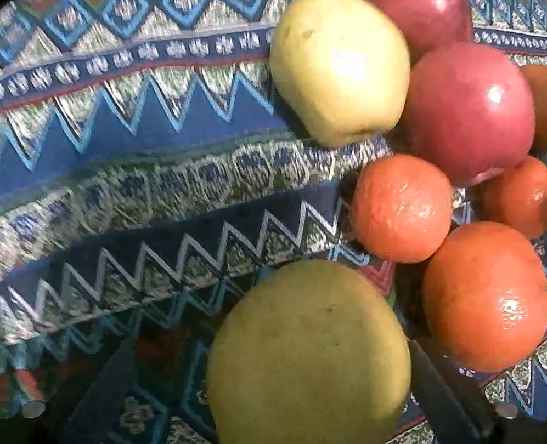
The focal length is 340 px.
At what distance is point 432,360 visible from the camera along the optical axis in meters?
0.089

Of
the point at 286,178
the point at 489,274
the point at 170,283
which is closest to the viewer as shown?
the point at 489,274

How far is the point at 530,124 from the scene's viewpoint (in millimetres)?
118

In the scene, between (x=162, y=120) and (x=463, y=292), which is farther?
(x=162, y=120)

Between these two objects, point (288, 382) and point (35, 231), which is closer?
point (288, 382)

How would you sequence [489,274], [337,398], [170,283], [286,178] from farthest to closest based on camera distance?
[286,178] → [170,283] → [489,274] → [337,398]

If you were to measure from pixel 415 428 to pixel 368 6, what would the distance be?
198 millimetres

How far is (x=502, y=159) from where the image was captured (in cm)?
12.5

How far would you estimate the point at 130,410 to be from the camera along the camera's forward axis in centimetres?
10.8

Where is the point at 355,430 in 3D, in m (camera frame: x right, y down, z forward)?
(0.022, 0.055, 0.075)

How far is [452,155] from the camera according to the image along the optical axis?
0.132m

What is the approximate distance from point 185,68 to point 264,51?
0.045m

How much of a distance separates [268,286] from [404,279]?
0.085m

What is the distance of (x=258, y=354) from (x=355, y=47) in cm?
11.5

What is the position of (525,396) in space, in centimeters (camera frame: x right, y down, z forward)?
(14.8, 9.7, 13.4)

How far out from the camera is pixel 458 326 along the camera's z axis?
0.361 feet

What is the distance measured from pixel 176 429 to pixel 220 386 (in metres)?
0.050

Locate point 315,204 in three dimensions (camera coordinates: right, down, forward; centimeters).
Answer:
(1.9, -0.8, 15.5)

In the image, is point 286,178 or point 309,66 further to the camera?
point 286,178

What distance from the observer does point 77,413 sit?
0.064m

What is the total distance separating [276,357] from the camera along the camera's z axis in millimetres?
82

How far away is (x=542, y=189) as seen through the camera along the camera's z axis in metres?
0.134

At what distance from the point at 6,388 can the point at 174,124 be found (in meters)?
0.150
